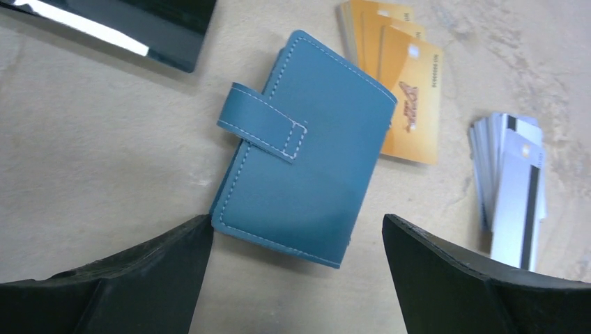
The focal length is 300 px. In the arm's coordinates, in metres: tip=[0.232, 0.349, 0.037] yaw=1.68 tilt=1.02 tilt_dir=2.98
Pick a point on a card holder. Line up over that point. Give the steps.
Card holder: at (311, 125)
Where the gripper would land: (297, 224)
Offset right in the image: about 0.005 m
Offset up in the image: about 0.050 m
Image right, in the arm's axes = (cos(yaw), sin(yaw)) = (cos(1.68), sin(1.68)) = (-0.109, 0.994)
Image up, in the arm's axes = (-sin(yaw), cos(yaw)) = (-0.994, -0.109)
Move = offset right * image right + offset up * image up = 0.005 * (-0.109, 0.994) + 0.050 * (-0.994, -0.109) = (-0.050, 0.000) m
New position = tip + move = (0.232, 0.349) + (-0.050, 0.000) = (0.182, 0.349) m
Length of the move = sqrt((-0.050)^2 + 0.000^2) = 0.050 m
Lined up before moving (within 0.02 m)? 0.050 >= 0.02, so no
